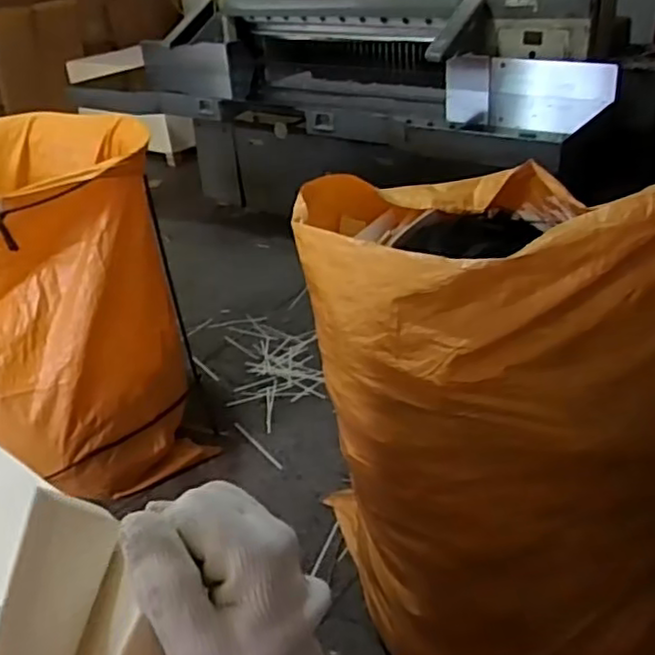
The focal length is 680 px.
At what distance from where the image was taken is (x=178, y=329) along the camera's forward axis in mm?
2051

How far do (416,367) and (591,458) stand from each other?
344 mm

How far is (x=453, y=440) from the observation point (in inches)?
49.15

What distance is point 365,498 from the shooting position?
1.425 m

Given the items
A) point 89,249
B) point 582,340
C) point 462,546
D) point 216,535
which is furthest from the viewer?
point 89,249

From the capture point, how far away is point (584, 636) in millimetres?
1367

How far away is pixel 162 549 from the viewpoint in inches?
11.33

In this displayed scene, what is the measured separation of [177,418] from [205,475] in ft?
0.679

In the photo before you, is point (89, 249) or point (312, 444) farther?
point (312, 444)

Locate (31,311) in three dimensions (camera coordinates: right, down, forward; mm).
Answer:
(-775, -45, 1799)

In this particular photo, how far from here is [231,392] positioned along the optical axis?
245.4cm

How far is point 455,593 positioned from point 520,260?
689 millimetres

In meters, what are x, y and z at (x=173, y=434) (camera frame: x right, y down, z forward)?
(-0.466, 0.321, 2.105)

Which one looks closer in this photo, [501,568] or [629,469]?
[629,469]

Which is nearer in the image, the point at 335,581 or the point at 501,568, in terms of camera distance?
the point at 501,568

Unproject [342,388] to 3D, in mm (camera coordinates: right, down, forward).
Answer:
(30, 116, 1321)

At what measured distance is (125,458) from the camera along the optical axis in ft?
6.706

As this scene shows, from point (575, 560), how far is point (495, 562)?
0.147 meters

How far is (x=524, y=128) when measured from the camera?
275.5cm

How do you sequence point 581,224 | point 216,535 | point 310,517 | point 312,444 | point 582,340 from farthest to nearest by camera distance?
1. point 312,444
2. point 310,517
3. point 582,340
4. point 581,224
5. point 216,535

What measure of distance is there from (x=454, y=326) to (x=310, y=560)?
3.300ft

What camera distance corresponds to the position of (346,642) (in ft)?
5.450

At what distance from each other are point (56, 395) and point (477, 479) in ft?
3.726
